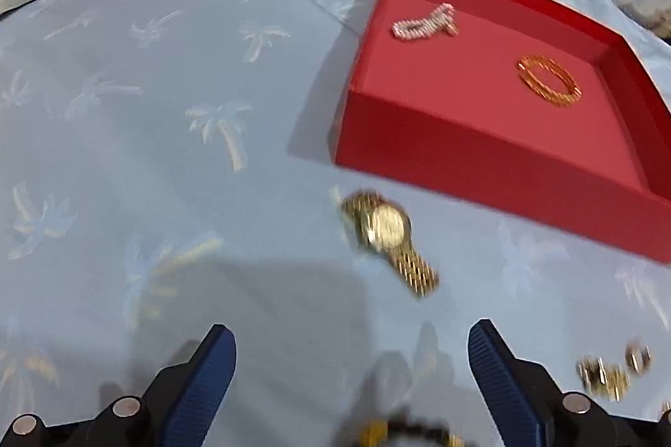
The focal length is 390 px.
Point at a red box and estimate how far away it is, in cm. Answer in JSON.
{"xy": [626, 192], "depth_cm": 16.0}
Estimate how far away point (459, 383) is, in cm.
14.3
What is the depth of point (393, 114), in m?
0.159
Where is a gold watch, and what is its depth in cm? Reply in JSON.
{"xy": [382, 223], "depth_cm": 16.7}
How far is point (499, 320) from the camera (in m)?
0.161
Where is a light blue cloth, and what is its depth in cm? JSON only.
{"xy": [110, 178], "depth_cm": 16.7}
